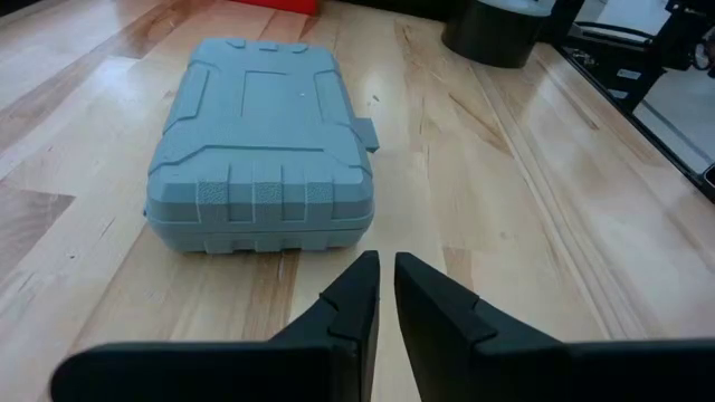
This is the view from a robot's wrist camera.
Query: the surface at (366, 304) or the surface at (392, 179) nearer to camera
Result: The surface at (366, 304)
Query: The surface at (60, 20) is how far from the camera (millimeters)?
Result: 382 mm
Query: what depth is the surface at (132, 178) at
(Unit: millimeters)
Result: 238 mm
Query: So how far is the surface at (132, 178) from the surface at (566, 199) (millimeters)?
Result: 337 mm
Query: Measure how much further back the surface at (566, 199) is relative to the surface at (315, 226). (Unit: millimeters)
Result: 114 mm
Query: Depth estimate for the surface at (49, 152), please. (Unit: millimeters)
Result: 241 mm
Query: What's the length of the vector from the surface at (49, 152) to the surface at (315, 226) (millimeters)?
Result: 196 mm
